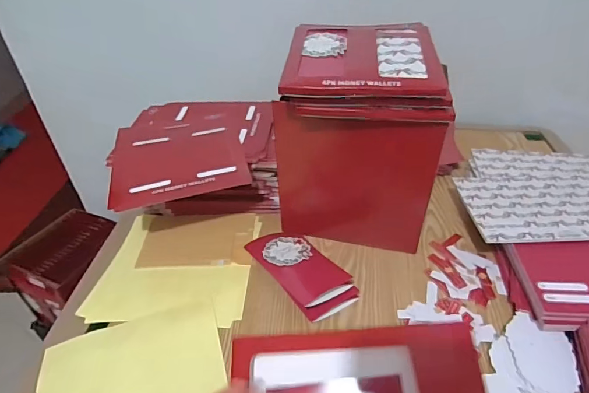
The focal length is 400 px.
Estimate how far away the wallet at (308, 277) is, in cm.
59.1
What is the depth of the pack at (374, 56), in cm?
51.7
